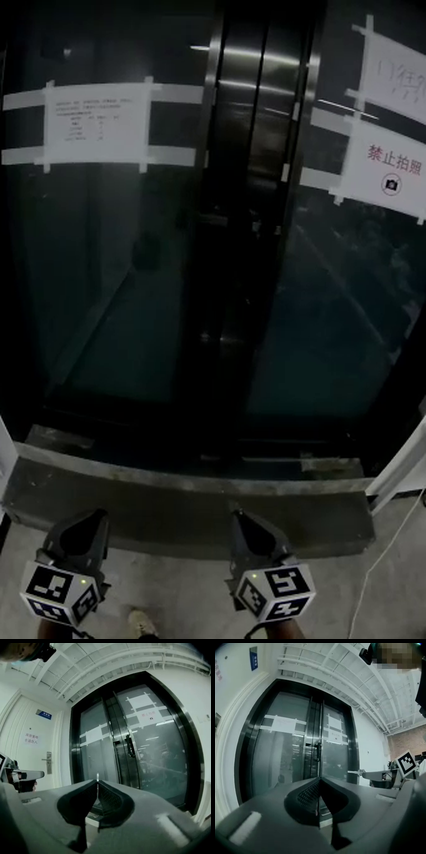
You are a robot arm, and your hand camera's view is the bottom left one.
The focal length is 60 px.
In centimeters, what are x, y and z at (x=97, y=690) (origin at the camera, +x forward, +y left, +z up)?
(102.6, 14.8, 125.6)

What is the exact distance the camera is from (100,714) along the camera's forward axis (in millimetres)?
995

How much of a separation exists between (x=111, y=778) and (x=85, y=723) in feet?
3.511

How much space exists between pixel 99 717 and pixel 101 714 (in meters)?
0.068

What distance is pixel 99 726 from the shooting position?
96.1 cm

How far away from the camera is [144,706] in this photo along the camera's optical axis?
69.5 cm

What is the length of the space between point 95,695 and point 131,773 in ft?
5.158

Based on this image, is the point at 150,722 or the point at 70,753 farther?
the point at 70,753

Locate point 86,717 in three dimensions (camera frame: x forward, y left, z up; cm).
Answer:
(114.5, 37.2, 62.9)

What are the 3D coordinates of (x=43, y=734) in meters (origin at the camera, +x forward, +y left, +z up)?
(0.656, 0.926, 0.209)

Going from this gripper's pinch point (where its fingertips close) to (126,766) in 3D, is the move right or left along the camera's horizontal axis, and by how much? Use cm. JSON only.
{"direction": "right", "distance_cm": 26.1}

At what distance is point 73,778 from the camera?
0.899 metres

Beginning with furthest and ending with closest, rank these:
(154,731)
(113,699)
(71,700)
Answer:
(71,700) > (113,699) > (154,731)

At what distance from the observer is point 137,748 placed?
0.673 meters

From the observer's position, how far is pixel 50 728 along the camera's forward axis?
2.510 feet

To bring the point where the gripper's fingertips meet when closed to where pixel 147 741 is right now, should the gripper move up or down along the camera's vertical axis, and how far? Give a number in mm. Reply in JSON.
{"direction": "up", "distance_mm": 126}

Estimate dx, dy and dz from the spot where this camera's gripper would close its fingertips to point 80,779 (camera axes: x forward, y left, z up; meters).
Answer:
(0.870, 0.411, -0.505)

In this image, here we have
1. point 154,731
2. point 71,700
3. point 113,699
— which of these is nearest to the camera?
point 154,731

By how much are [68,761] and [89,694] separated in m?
1.493

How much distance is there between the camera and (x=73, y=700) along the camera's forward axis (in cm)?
130.4

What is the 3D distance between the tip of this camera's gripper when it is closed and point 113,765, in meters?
0.693

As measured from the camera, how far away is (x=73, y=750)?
1.034 metres

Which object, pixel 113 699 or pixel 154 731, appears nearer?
pixel 154 731

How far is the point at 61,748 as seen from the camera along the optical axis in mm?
887

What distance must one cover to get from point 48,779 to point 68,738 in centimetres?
80.1

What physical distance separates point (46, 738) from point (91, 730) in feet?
2.461
